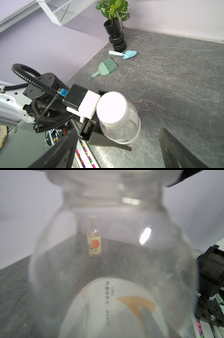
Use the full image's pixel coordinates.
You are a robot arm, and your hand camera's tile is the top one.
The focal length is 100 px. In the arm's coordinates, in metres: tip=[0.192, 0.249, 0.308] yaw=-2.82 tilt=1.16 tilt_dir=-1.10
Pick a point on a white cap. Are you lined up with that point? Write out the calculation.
White cap: pixel (112, 107)
Where the gripper would land, going straight down: (147, 154)
Error right in the picture ~ -0.008 m
Error up in the picture ~ 0.030 m
Picture right, in the arm's axes = (cos(yaw), sin(yaw)) = (cos(-2.82), sin(-2.82)) = (-0.949, -0.316)
Picture up, in the arm's axes = (-sin(yaw), cos(yaw)) = (0.316, -0.949)
Move = error right * picture right + error up * picture up = -0.008 * (-0.949, -0.316) + 0.030 * (0.316, -0.949) = (0.017, -0.026) m
New position = tip + move = (0.192, 0.249) + (0.017, -0.026) = (0.209, 0.223) m
Distance to move = sqrt(0.017**2 + (-0.026)**2) = 0.031 m
Lined up (within 0.02 m)? 0.031 >= 0.02, so no
